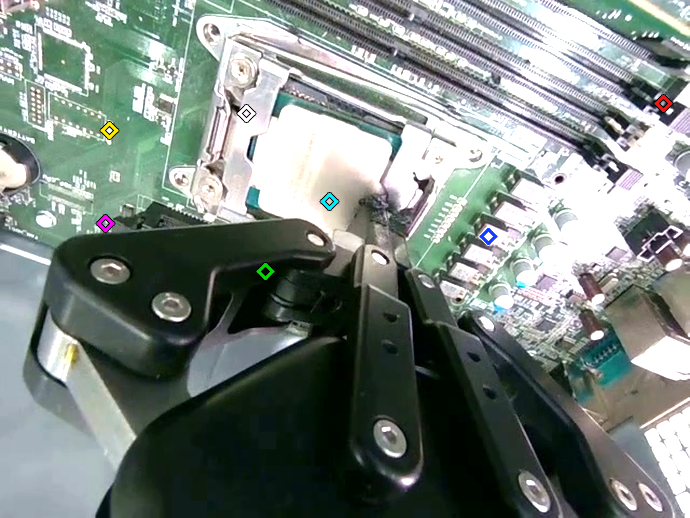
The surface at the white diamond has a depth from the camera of 139 millimetres.
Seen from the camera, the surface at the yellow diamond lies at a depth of 155 millimetres.
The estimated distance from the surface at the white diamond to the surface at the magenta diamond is 89 millimetres.
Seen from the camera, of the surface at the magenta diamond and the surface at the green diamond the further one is the surface at the magenta diamond.
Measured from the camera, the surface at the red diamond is 118 millimetres away.
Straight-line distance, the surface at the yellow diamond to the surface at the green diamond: 101 millimetres.
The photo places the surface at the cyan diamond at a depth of 157 millimetres.
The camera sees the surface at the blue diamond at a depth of 161 millimetres.
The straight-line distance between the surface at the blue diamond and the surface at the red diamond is 66 millimetres.
